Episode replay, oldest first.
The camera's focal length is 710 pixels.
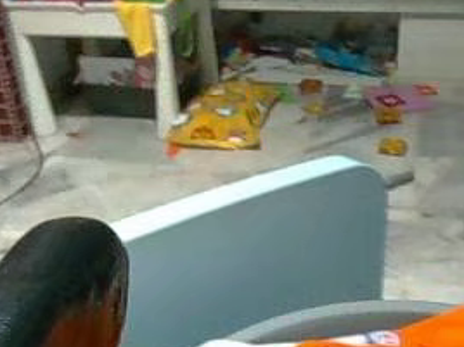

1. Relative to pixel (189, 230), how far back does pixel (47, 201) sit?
approx. 52.5 inches
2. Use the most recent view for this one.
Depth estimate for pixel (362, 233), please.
approx. 21.0 inches
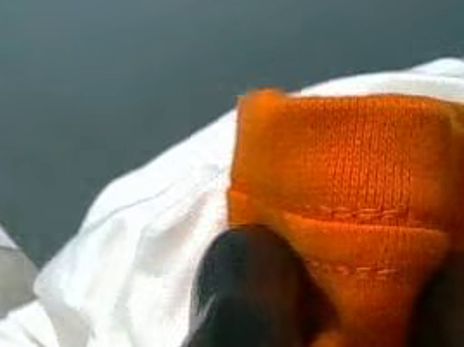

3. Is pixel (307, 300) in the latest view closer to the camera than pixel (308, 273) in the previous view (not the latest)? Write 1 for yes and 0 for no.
1
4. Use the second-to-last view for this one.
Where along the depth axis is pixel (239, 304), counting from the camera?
approx. 19.3 inches
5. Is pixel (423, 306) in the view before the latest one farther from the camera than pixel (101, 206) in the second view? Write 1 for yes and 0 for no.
1
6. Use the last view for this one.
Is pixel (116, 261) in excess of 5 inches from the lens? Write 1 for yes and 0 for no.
1
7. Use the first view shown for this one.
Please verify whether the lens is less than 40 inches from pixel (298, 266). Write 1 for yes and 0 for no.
1
